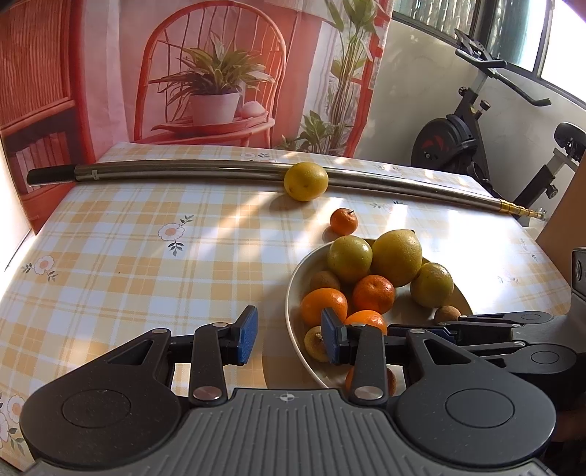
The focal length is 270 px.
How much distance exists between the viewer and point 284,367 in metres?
0.20

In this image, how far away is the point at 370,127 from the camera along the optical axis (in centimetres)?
142.1

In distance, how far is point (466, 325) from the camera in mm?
173

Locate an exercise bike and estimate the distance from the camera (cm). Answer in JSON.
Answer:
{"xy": [476, 128], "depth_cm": 94.6}

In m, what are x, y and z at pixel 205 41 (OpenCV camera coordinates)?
(-0.186, -0.467, 0.471)

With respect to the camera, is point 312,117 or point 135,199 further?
point 312,117

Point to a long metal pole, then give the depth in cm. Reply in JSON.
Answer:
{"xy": [220, 170], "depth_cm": 37.9}

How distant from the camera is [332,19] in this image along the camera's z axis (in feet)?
2.02

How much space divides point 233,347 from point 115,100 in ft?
1.95

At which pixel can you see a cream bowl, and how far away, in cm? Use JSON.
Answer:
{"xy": [293, 293], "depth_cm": 22.8}

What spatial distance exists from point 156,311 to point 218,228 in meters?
0.13

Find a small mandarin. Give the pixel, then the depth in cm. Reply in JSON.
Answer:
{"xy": [343, 220], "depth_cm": 32.2}

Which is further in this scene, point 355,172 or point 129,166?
point 355,172

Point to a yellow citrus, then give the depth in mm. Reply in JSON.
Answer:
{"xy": [306, 181], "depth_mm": 347}

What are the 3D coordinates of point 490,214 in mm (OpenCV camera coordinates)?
(440, -73, 474)

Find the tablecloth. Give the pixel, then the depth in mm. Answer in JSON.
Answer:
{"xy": [128, 256], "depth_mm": 256}

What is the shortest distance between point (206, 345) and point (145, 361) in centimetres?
2.2

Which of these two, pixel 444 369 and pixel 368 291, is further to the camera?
pixel 368 291

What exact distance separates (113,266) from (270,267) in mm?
167

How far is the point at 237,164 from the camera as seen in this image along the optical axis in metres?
0.38

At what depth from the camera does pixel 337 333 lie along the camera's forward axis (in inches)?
4.20

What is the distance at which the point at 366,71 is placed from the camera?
33.95 inches

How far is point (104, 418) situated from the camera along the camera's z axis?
43 mm
